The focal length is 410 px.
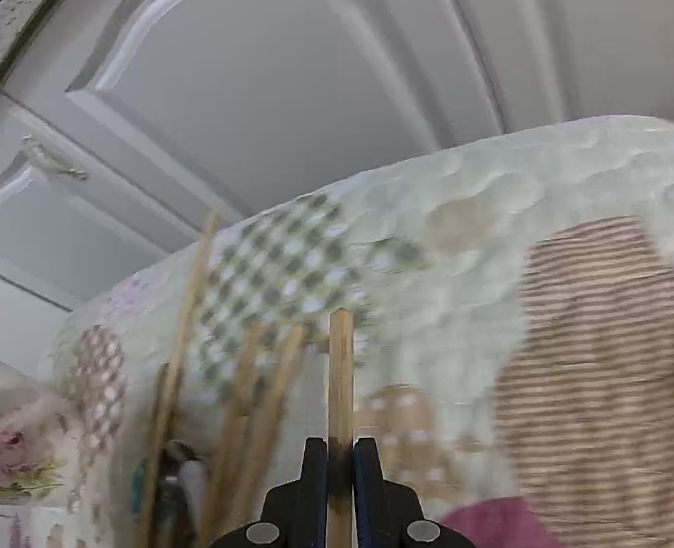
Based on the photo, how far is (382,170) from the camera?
19.9 centimetres

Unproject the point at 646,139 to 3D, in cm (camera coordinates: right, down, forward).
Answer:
(13.3, -6.6, 13.6)

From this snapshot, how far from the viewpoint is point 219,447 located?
0.549 feet

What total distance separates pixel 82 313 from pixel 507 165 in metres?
0.35

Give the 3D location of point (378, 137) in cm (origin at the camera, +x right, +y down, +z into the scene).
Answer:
(4.8, -16.0, 46.1)

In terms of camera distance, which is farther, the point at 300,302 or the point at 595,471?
the point at 300,302

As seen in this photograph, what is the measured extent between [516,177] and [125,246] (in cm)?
61.6

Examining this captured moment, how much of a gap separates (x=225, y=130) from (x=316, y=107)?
0.11 m

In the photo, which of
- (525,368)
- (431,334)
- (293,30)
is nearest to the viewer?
(525,368)

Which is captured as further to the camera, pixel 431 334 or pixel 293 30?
pixel 293 30

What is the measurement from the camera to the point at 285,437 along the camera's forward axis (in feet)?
0.51

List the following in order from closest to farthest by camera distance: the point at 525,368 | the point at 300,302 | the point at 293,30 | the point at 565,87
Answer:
the point at 525,368 → the point at 300,302 → the point at 293,30 → the point at 565,87

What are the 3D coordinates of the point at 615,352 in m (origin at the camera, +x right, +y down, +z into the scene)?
(0.089, 0.021, 0.108)

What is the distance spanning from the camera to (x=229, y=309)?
0.21m

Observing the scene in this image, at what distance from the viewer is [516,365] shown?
124 mm

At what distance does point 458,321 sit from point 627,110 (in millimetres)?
450

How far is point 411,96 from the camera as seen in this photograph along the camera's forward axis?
41.0cm

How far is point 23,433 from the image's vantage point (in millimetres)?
197

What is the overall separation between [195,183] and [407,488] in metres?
0.50

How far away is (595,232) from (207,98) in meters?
0.40

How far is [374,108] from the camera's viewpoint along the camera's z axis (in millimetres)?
425

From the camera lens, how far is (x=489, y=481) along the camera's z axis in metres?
0.11

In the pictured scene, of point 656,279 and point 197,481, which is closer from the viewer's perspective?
point 656,279
